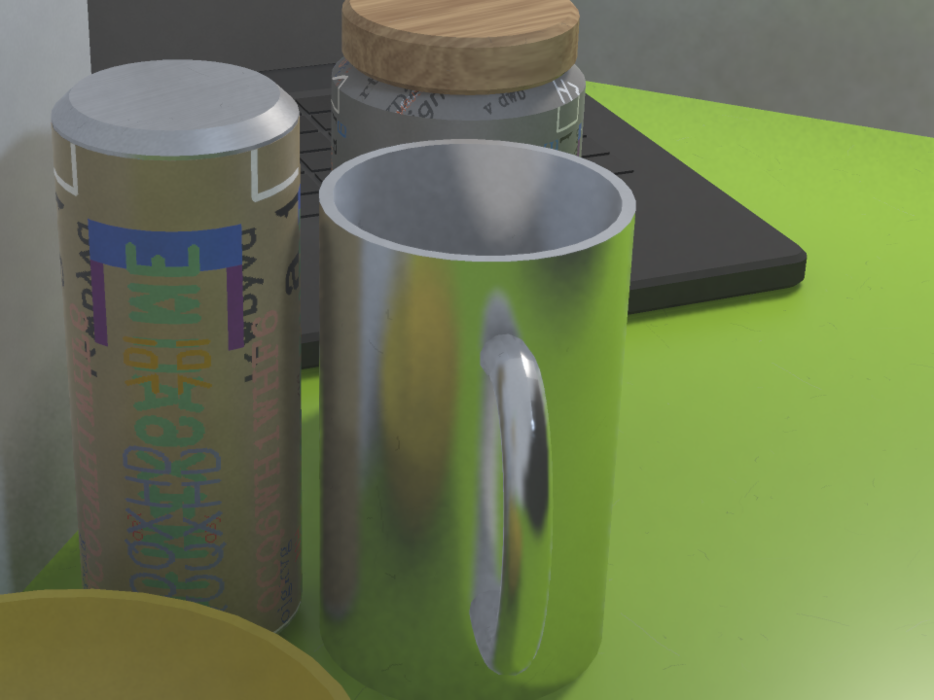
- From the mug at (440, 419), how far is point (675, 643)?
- about 100 mm
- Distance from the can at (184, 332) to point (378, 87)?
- about 108 mm
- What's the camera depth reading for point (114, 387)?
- about 427 mm
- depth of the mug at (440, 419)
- about 416 mm
